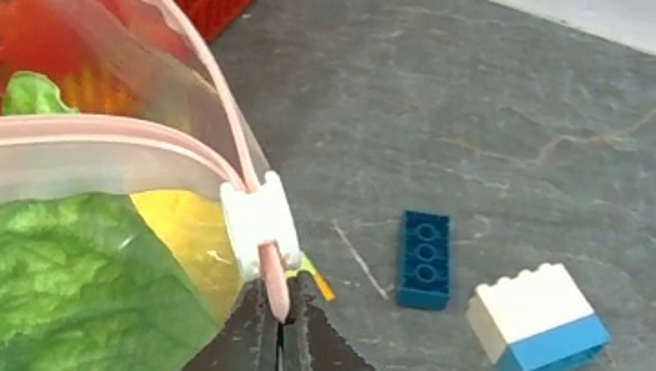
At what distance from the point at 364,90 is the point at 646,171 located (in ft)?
0.742

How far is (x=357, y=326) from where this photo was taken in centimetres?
50.1

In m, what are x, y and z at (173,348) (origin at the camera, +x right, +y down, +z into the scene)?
(-0.031, 0.032, 0.153)

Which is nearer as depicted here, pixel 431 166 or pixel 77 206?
pixel 77 206

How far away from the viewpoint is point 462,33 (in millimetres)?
687

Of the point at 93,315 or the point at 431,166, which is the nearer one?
the point at 93,315

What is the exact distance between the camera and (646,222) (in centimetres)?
58.4

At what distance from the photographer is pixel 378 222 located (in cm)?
55.3

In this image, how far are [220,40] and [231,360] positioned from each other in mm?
571

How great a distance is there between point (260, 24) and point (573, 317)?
0.348 m

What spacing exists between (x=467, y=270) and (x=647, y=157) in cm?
19.4

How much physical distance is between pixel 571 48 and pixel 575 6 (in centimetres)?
4.8

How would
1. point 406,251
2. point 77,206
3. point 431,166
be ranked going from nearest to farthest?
1. point 77,206
2. point 406,251
3. point 431,166

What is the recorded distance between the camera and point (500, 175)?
1.948ft

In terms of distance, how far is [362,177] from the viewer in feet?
1.893

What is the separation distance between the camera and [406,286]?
509mm

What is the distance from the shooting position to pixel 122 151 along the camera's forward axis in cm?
12.7

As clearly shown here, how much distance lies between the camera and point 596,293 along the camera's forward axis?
1.775 feet

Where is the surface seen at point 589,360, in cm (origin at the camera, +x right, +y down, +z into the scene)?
(16.3, 11.0, 49.8)

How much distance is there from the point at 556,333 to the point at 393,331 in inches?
3.91

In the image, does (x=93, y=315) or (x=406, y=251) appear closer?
(x=93, y=315)

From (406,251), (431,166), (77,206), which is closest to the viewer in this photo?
(77,206)

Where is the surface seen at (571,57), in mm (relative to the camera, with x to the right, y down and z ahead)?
(208, -110, 686)
